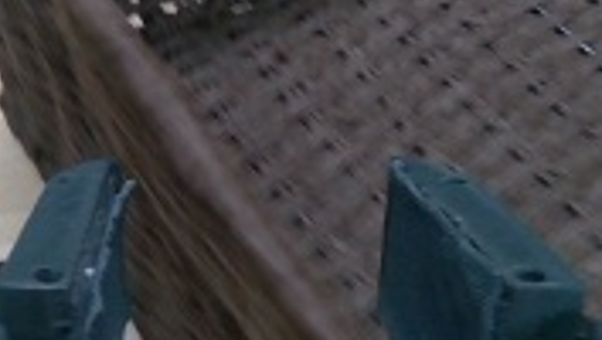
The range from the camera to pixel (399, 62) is 26.2 centimeters.
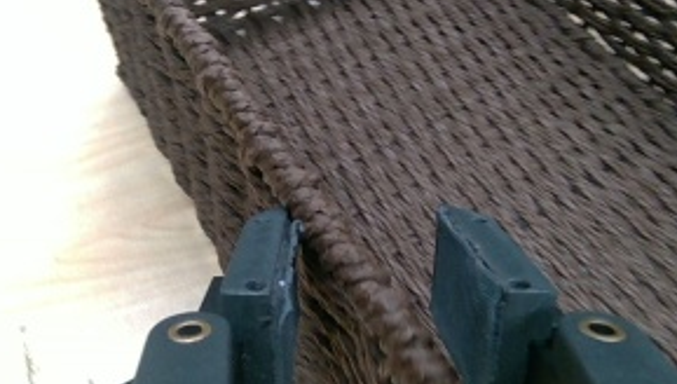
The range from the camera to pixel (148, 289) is 20.8 centimeters.
